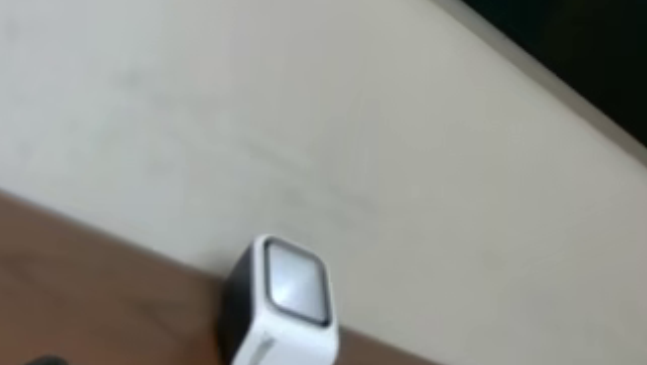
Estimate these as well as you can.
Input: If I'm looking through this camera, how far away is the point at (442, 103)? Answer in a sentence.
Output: The point at (442, 103) has a depth from the camera of 0.674 meters.
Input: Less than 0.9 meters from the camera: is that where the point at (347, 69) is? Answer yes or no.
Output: Yes
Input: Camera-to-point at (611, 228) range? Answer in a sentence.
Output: The depth of the point at (611, 228) is 0.829 meters.
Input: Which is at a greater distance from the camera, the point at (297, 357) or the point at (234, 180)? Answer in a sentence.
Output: In terms of distance to the camera, between the point at (297, 357) and the point at (234, 180) the larger belongs to the point at (234, 180).
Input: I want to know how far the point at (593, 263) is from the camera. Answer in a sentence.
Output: Along the camera's viewing axis, the point at (593, 263) is 0.848 meters out.
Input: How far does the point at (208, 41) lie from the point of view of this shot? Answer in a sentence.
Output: The camera sees the point at (208, 41) at a depth of 0.582 meters.
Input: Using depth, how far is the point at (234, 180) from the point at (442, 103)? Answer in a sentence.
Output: The point at (234, 180) and the point at (442, 103) sit about 0.225 meters from each other.
